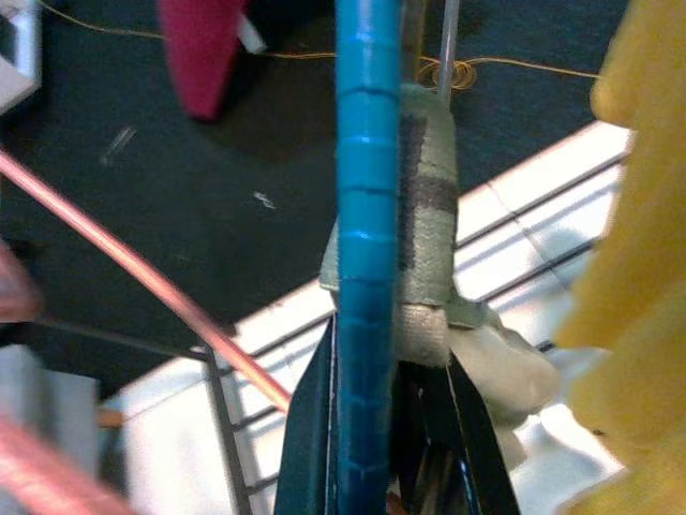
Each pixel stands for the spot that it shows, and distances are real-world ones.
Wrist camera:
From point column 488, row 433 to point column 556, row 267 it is 29.5 in.
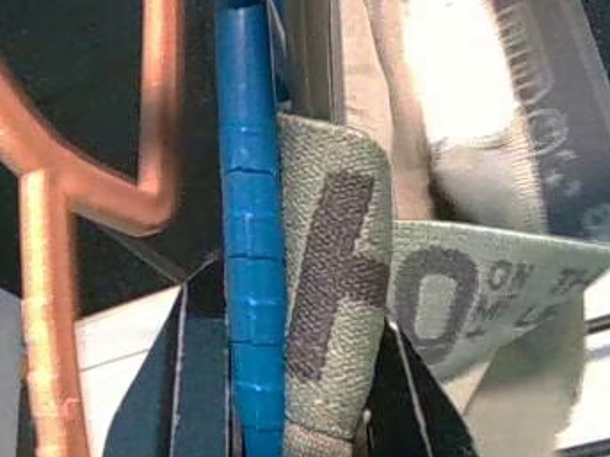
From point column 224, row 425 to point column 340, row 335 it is 0.6 in.
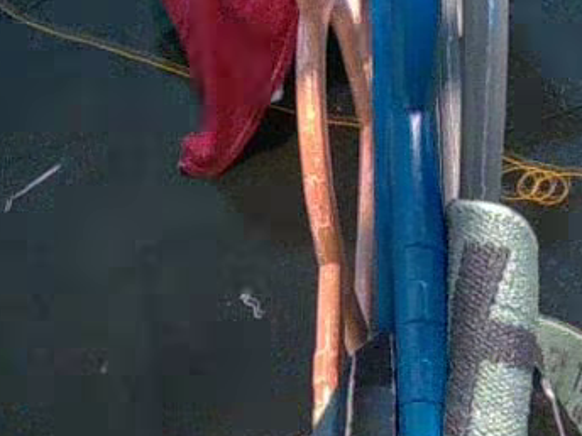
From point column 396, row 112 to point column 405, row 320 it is 1.1 in.
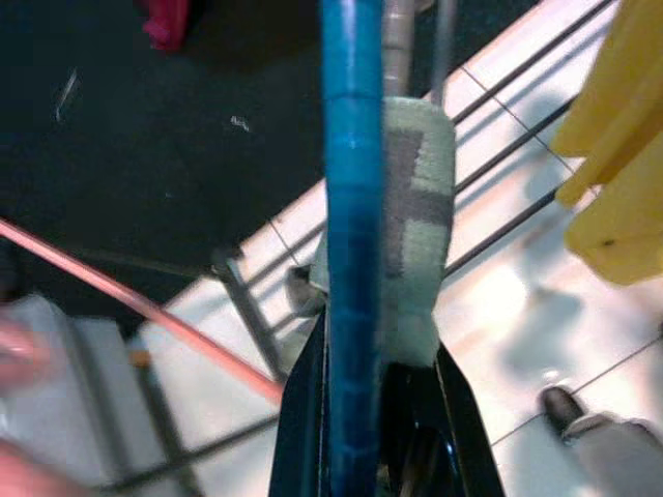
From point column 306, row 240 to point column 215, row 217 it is 9.0 in.
